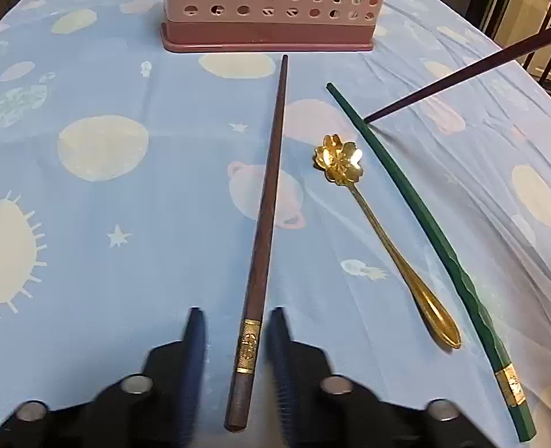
Along the viewing direction, how far away is pixel 227,9 in cm? The camera is 22.1 cm from pixel 227,9.
Where along the depth axis is pixel 282,234, counting from the camera in cm? Around 15.4 cm.
Taking depth into account, what's the distance between pixel 212,364 and pixel 6,383 in cm? Somewhere around 8.2 cm.
Please estimate how far pixel 431,115 lies from pixel 520,291. Use cm. Just about 14.0 cm.
